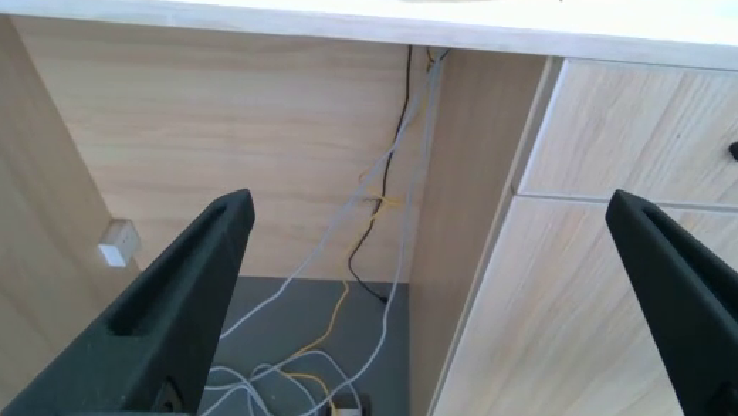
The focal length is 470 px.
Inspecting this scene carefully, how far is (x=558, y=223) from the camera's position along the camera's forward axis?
0.438 metres

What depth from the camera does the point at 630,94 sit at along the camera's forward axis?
34.1 cm

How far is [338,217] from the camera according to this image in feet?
3.930

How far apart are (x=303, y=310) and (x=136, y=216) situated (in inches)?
18.75

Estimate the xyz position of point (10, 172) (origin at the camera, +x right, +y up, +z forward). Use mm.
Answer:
(-643, 63, 923)

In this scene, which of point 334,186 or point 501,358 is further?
point 334,186

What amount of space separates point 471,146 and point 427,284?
414 mm

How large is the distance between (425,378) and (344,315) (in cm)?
44.5

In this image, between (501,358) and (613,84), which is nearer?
(613,84)

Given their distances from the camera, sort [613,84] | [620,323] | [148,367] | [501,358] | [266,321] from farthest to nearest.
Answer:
1. [266,321]
2. [501,358]
3. [620,323]
4. [613,84]
5. [148,367]

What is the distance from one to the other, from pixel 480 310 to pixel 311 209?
2.288 feet

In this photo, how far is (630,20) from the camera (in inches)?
13.32

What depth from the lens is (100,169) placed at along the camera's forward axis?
1.146 meters

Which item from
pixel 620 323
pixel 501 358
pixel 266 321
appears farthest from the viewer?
pixel 266 321

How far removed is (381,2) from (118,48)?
0.783 meters

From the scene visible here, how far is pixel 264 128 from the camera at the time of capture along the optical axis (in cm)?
103.3

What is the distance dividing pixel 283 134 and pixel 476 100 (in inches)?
21.29

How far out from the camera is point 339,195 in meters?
1.146

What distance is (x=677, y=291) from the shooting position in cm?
9.7

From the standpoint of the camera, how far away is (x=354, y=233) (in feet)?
4.039

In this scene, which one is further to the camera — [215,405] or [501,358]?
[215,405]

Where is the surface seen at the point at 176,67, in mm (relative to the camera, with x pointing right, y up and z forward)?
(-362, 265, 952)

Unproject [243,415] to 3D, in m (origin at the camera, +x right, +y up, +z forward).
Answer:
(-0.290, -0.483, 1.134)
